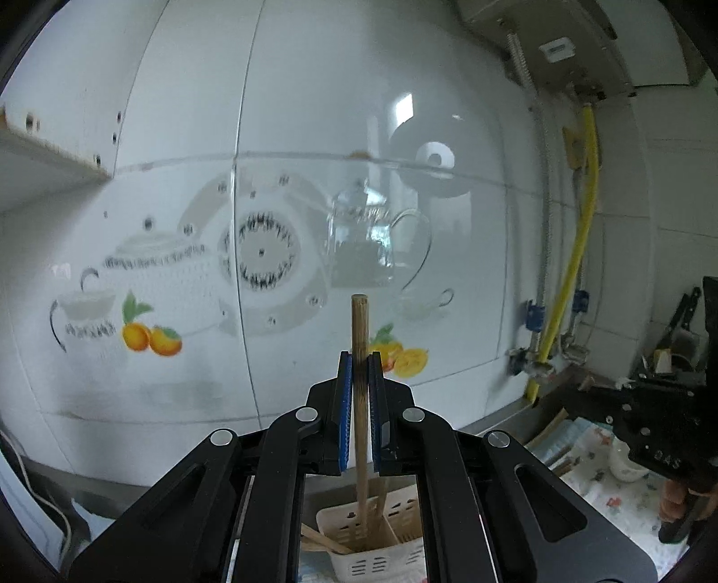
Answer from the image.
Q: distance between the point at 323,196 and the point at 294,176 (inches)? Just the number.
1.3
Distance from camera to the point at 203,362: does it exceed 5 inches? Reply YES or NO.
YES
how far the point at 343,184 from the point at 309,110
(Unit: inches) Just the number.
3.2
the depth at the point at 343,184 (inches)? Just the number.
9.6
